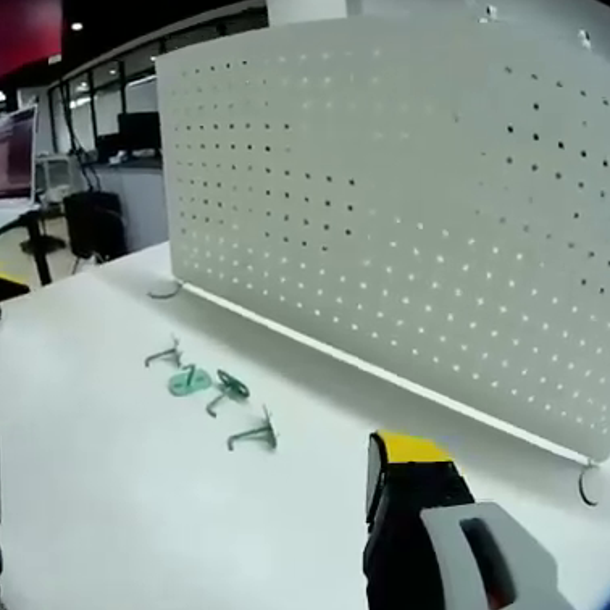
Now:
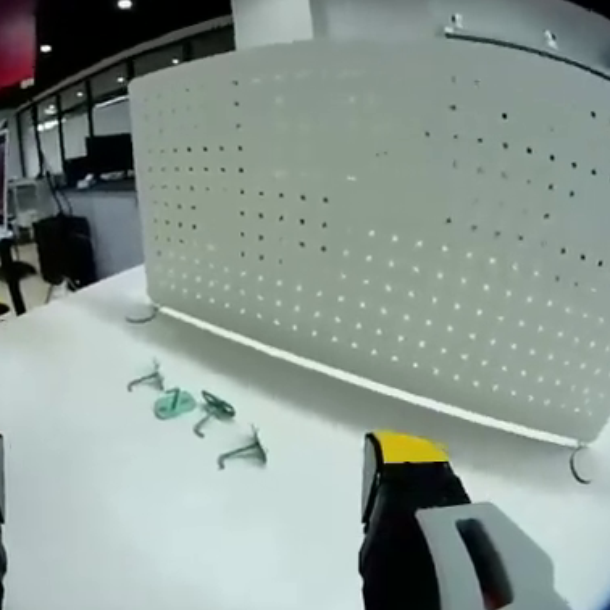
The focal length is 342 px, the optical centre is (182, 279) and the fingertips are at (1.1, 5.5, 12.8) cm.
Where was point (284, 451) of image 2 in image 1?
[294, 436]
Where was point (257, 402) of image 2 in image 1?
[272, 384]
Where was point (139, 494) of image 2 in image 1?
[148, 471]
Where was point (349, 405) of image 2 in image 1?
[364, 394]
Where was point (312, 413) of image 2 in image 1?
[326, 399]
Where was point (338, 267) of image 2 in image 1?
[361, 252]
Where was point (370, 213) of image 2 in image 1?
[397, 199]
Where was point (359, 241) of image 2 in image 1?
[383, 226]
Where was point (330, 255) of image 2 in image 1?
[354, 240]
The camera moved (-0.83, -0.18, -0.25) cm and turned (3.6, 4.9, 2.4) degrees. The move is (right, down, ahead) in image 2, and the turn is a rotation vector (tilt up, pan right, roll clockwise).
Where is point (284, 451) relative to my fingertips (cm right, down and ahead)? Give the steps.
Match in image 1: (294, 436)
Lens distortion: too large to triangulate
Depth: about 28.0 cm
Right of the camera: about 9.4 cm
Down from the camera: about 16.0 cm
From the fingertips = (right, down, depth) - fingertips = (9.4, 16.0, 28.0) - (1.1, 5.5, 12.8) = (8.3, 10.5, 15.2) cm
Would the fingertips close on that exact spot? no
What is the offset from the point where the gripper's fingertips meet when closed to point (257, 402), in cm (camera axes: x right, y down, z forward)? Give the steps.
Match in image 1: (272, 384)
Lens distortion: small
Without the rotation = (272, 384) rotated by (-3.6, -4.9, -2.4) degrees = (248, 402)
Shift in x = 248 - 257 = -9 px, too small to triangulate
Depth: about 34.9 cm
Right of the camera: about 8.1 cm
Down from the camera: about 13.4 cm
From the fingertips = (right, down, depth) - fingertips = (8.1, 13.4, 34.9) - (1.1, 5.5, 12.8) = (7.0, 7.9, 22.1) cm
Would the fingertips close on that exact spot? no
